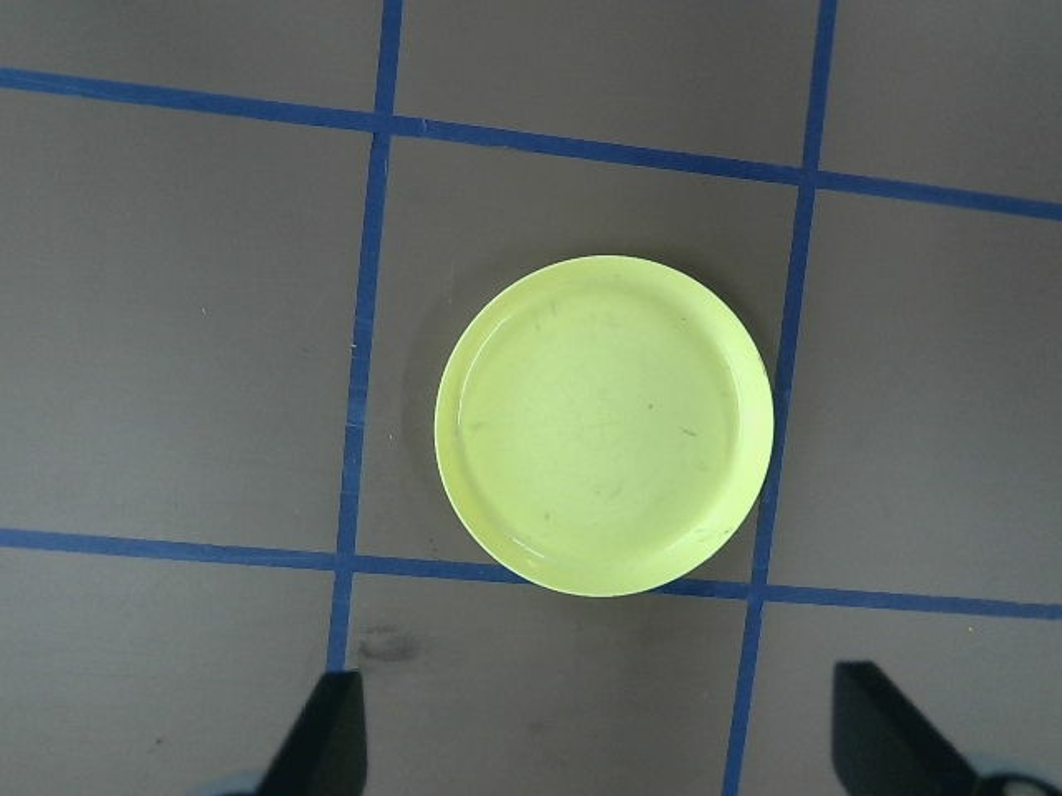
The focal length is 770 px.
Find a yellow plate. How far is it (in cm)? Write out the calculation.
Position in the image: (606, 418)
Edge pixels: (604, 256), (604, 594)
Apparent size = 594 - 256 = 338 px
True size: about 18.6 cm
Depth = focal length * true size / apparent size = 770 * 18.6 / 338 = 42.4 cm
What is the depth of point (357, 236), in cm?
40.8
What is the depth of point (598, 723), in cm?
44.9
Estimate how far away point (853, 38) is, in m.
0.423
